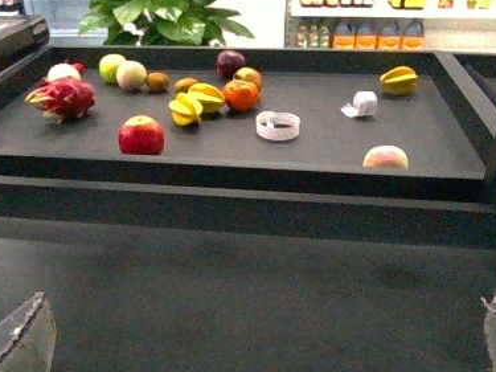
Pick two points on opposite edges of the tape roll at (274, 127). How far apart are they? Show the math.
Actual span ≈ 9.2 cm
Edges: (257, 126), (299, 126)
Apparent span = 299 − 257 = 42 px
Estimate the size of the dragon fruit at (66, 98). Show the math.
Actual span ≈ 13.5 cm
Edges: (37, 108), (93, 90)
Apparent span = √((93 − 37)² + (108 − 90)²) = 59 px
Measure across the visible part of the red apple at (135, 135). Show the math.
Actual span ≈ 8.7 cm
Edges: (119, 135), (163, 135)
Apparent span = 163 − 119 = 44 px
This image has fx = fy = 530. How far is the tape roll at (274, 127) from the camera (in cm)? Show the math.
Distance from the camera = focal length × actual span / apparent span = 530 × 9.2 / 42 = 116.1 cm
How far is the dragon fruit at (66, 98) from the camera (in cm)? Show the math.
Distance from the camera = focal length × actual span / apparent span = 530 × 13.5 / 59 = 121.3 cm
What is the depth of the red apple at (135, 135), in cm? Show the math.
Distance from the camera = focal length × actual span / apparent span = 530 × 8.7 / 44 = 104.8 cm
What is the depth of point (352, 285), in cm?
73.6
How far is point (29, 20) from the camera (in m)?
1.519
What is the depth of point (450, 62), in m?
1.360
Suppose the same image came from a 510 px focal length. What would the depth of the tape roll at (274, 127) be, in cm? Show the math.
Distance from the camera = focal length × actual span / apparent span = 510 × 9.2 / 42 = 111.7 cm
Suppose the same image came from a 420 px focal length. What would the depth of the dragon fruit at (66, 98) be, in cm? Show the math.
Distance from the camera = focal length × actual span / apparent span = 420 × 13.5 / 59 = 96.1 cm
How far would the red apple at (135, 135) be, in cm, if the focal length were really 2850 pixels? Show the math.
Distance from the camera = focal length × actual span / apparent span = 2850 × 8.7 / 44 = 563.5 cm
